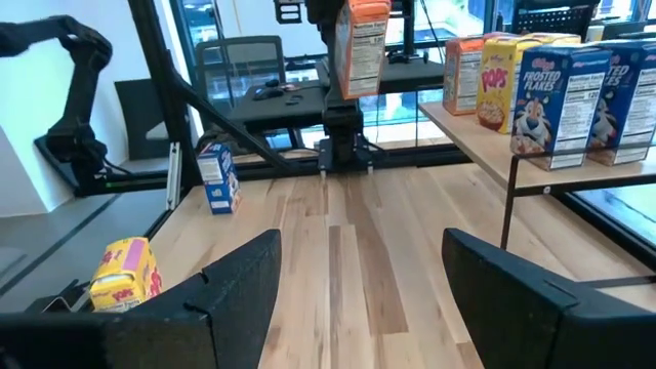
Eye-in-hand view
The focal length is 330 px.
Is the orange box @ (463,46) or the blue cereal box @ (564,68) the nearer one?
The blue cereal box
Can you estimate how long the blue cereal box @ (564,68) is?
12.7 cm
